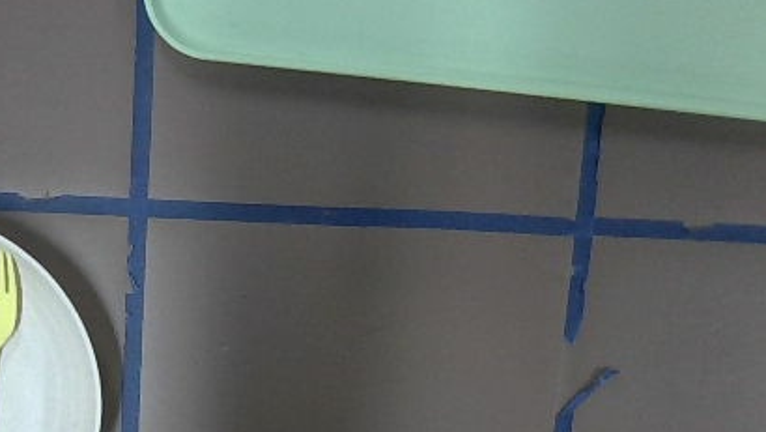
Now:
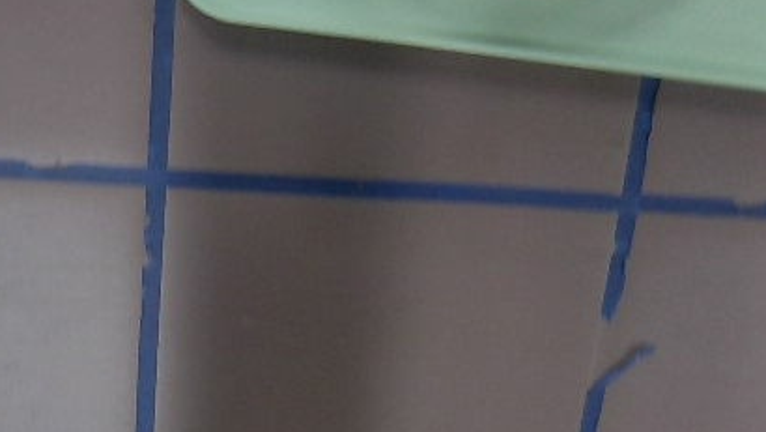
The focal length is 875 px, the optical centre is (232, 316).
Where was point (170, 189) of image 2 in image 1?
[152, 219]
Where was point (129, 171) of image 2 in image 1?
[114, 202]
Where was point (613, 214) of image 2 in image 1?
[570, 238]
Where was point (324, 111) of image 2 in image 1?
[293, 145]
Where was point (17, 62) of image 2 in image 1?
[11, 105]
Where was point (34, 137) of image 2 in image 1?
[26, 173]
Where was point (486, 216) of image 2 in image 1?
[452, 241]
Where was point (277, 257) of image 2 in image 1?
[254, 282]
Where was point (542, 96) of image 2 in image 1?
[498, 128]
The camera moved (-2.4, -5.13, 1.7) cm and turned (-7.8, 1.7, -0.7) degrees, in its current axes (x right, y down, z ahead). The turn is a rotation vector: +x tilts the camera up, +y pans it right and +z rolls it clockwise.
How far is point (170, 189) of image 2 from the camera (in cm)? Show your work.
In image 1: (152, 219)
Lens distortion: small
Without the rotation = (152, 219) rotated by (7.8, -1.7, 0.7) degrees = (125, 94)
Shift in y = 94 - 189 = -95 px
Pixels from centre = 94 - 316 = -222 px
Depth = (focal length * move down - pixels from centre * move ahead) / shift = (875 * (-5.13) - (-222) * 1.7) / (-95) = (-4488.75 - (-377.4)) / (-95) = -4111.35 / (-95) = 43.3 cm
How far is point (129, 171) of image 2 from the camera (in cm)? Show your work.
In image 1: (114, 202)
Lens distortion: small
Without the rotation = (114, 202) rotated by (7.8, -1.7, 0.7) degrees = (86, 75)
Shift in y = 75 - 171 = -96 px
Pixels from centre = 75 - 316 = -241 px
Depth = (focal length * move down - pixels from centre * move ahead) / shift = (875 * (-5.13) - (-241) * 1.7) / (-96) = (-4488.75 - (-409.7)) / (-96) = -4079.05 / (-96) = 42.5 cm
